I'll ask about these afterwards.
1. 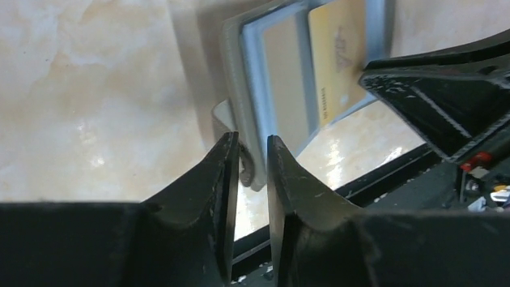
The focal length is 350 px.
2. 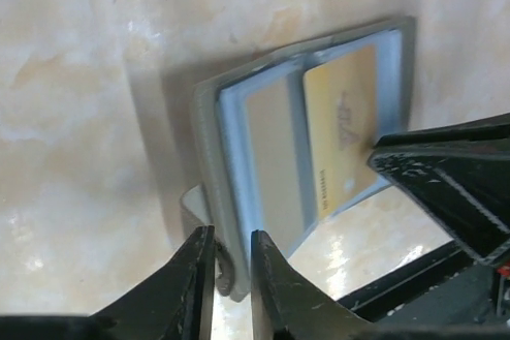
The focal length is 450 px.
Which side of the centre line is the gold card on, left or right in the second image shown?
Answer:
right
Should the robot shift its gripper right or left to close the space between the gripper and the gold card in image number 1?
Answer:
right
